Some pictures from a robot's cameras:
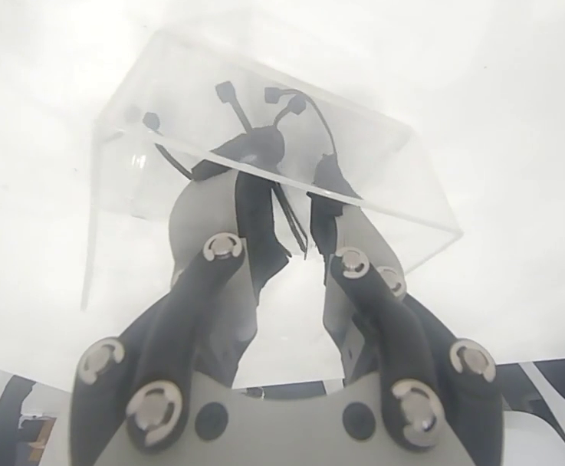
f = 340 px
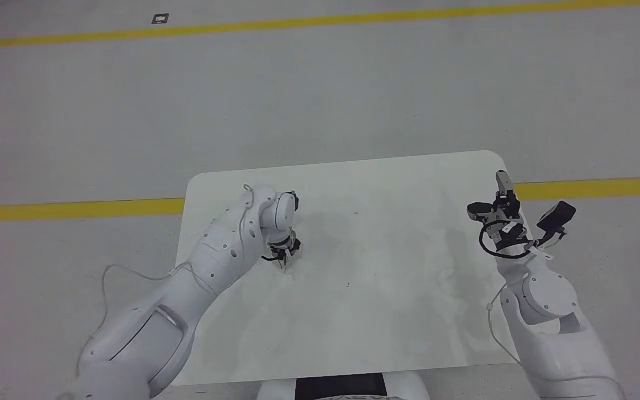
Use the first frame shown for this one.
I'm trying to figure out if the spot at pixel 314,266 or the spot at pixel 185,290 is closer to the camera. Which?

the spot at pixel 185,290

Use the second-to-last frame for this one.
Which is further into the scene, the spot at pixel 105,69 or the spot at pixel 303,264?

the spot at pixel 303,264

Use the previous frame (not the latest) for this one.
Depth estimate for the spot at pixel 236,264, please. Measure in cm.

about 8.7 cm

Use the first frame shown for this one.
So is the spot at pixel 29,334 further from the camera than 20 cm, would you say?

yes

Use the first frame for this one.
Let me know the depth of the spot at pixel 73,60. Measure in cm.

about 9.8 cm

